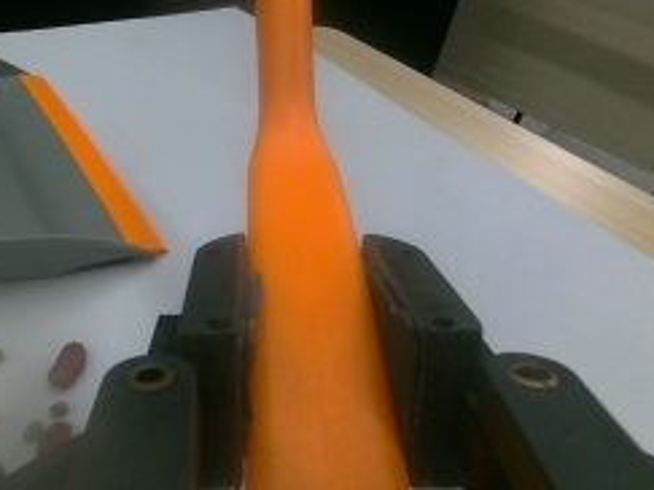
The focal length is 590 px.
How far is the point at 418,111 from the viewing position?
0.418m

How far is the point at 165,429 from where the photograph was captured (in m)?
0.059

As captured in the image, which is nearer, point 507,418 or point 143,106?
point 507,418

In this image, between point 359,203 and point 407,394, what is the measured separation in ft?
0.668

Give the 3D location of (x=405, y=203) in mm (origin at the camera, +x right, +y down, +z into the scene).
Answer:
(36, -20, 284)

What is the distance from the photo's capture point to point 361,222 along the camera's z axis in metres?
0.266

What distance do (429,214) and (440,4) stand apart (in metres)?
1.017

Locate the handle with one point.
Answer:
[302,200]

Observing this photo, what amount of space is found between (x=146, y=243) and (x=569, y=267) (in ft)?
0.583

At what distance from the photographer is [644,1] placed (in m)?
1.204

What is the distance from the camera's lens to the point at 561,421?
6.4 centimetres

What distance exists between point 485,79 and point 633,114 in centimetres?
34.4

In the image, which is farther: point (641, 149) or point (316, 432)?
point (641, 149)

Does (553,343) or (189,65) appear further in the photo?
(189,65)

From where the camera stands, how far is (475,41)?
147.1cm

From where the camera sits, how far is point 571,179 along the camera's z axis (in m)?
0.372

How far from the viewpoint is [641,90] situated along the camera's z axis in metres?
1.261

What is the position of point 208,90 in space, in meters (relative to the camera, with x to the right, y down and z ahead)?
(-0.072, -0.094, 0.351)
